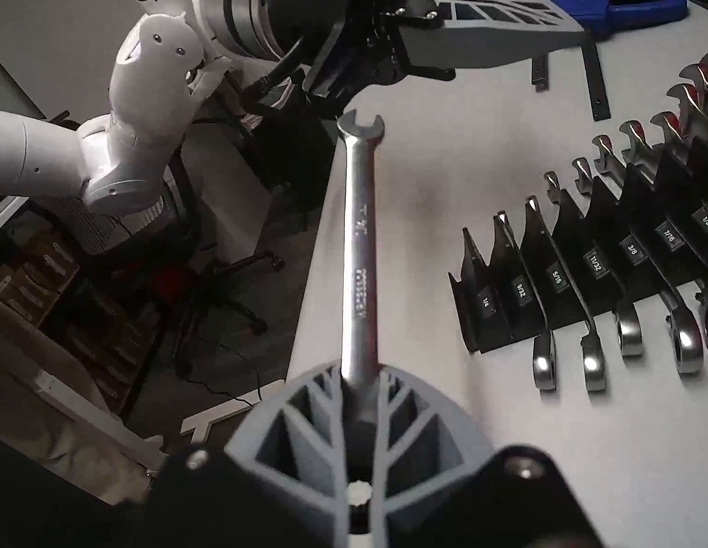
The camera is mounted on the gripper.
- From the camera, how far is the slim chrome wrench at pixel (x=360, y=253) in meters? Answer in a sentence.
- Judging by eye, the slim chrome wrench at pixel (x=360, y=253) is 0.13 m from the camera.
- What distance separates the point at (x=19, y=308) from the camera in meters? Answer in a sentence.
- Looking through the camera, the point at (x=19, y=308) is about 1.65 m away.
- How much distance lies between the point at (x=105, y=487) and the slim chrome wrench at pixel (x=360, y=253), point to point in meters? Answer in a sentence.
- A string stretched from the point at (x=105, y=487) to the slim chrome wrench at pixel (x=360, y=253) would measure 1.69 m.
